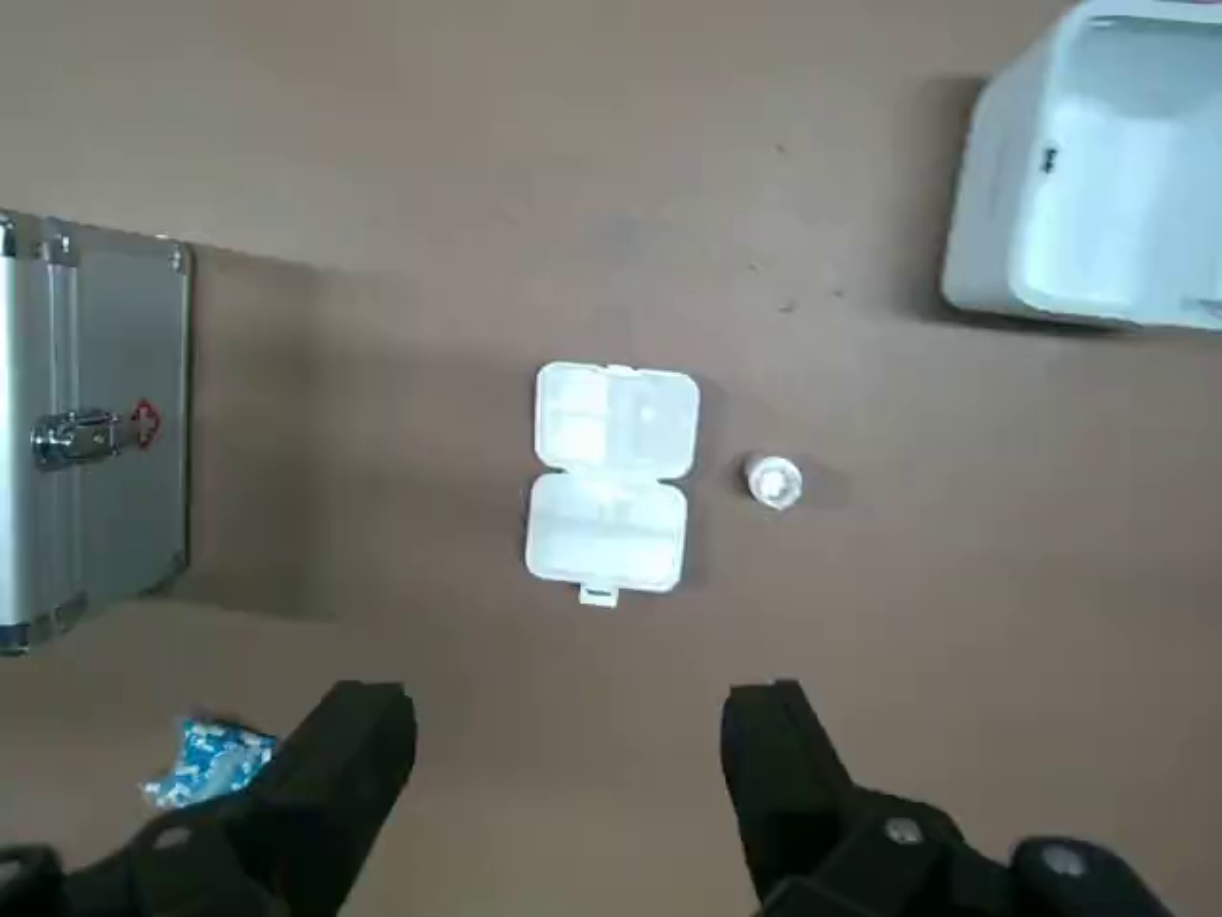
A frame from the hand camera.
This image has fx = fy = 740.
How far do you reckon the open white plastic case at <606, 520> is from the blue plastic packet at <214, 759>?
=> ~35.8 cm
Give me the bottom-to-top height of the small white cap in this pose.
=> ~4.4 cm
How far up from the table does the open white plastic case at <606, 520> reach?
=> ~2.7 cm
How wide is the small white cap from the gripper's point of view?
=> ~3.5 cm
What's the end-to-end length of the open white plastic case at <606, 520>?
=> ~16.4 cm
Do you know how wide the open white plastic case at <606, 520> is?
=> ~9.9 cm
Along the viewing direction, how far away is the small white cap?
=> ~49.0 cm
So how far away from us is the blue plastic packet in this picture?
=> ~56.5 cm
